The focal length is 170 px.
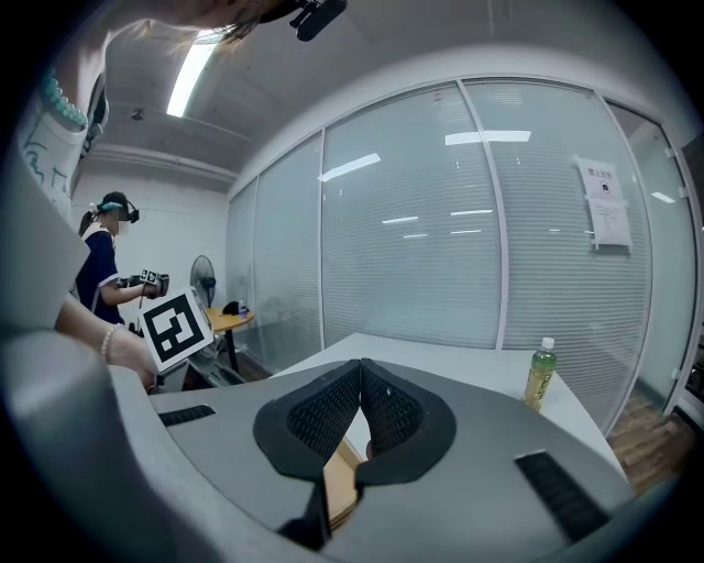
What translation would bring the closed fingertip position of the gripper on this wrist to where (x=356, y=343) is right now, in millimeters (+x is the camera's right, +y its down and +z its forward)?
(13, 290, 744)

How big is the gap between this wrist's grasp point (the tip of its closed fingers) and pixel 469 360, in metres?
0.735

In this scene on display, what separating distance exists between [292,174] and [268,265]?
2.857 feet

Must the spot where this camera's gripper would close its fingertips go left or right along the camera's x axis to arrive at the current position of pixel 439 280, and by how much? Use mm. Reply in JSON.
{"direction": "right", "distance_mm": 418}

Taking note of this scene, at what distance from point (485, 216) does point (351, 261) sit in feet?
2.498

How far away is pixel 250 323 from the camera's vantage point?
5.806 ft

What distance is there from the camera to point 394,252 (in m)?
0.877

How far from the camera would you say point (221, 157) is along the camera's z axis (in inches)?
77.91

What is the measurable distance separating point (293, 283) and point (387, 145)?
118.6 centimetres

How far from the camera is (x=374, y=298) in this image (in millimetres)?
946

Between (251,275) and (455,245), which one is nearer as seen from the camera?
(455,245)

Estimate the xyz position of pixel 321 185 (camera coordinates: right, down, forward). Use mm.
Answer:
(-250, -688, 1109)

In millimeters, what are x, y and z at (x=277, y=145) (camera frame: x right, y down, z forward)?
(-864, -1479, 1444)

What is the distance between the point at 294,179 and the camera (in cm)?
127.7

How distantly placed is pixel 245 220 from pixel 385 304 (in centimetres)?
195.1

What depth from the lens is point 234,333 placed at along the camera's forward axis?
2.119 meters

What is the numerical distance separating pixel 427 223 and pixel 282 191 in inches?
51.47

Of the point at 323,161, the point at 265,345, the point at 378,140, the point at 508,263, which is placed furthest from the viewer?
the point at 265,345

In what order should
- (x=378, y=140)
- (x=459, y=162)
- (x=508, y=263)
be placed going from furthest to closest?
1. (x=378, y=140)
2. (x=459, y=162)
3. (x=508, y=263)

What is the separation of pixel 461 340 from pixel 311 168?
1.540m

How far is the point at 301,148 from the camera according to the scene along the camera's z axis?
1.236 meters

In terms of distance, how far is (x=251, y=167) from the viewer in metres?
1.766

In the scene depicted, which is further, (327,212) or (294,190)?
(294,190)

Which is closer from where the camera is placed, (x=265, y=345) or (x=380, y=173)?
(x=380, y=173)

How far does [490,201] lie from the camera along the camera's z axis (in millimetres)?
616

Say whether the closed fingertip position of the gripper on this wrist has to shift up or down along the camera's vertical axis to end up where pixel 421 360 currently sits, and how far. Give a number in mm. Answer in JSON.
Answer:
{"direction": "down", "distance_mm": 292}

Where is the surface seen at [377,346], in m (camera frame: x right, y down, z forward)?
(0.111, 0.342, 0.799)
